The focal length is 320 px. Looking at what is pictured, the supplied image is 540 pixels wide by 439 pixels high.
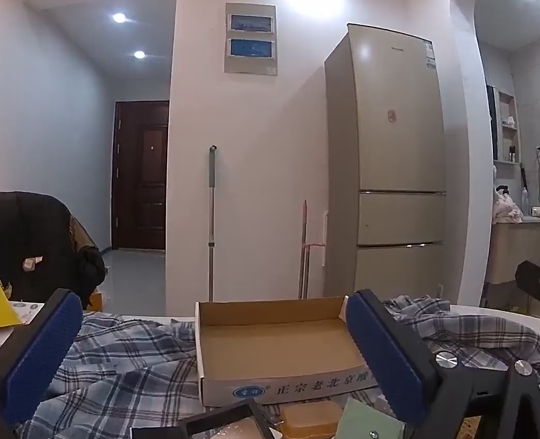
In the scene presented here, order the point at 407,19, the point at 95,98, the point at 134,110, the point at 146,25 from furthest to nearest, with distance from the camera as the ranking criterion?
1. the point at 134,110
2. the point at 95,98
3. the point at 146,25
4. the point at 407,19

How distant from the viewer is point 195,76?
1.698 meters

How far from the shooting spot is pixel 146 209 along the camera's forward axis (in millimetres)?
4184

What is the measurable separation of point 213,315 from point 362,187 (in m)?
1.106

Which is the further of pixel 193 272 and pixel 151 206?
pixel 151 206

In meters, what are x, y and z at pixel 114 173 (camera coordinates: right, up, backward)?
(-2.194, 0.644, -4.092)

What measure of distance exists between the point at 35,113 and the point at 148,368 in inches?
103.59

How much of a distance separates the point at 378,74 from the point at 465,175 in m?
0.790

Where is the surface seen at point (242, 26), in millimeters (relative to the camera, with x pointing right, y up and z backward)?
(-132, 1182, -1702)

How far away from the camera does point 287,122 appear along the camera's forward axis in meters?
1.800

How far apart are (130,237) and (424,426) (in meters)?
4.595

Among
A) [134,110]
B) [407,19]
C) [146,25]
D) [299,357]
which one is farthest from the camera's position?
[134,110]

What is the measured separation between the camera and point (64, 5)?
1.675 m

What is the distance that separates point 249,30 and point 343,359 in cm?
189.2

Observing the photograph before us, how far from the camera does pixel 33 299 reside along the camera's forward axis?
1.116 metres

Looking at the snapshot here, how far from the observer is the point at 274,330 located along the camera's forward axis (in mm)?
454

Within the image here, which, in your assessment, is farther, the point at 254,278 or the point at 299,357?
the point at 254,278

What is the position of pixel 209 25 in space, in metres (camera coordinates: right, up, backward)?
(-0.331, 1.197, -1.679)

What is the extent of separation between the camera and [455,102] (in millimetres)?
1609

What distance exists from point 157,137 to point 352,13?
10.445 feet

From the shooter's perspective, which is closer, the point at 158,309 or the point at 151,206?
the point at 158,309

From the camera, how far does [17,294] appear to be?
1086mm

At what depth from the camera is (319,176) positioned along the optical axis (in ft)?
6.062
